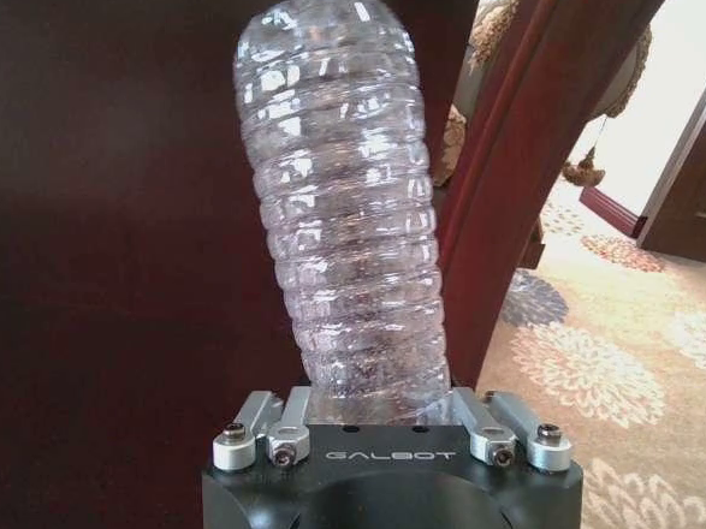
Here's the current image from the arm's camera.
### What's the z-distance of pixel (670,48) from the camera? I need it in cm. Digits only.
178.8

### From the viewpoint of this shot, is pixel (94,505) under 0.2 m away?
nope

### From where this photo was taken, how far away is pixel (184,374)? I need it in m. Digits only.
0.717

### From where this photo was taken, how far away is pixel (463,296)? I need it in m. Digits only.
0.398

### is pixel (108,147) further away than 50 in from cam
nope

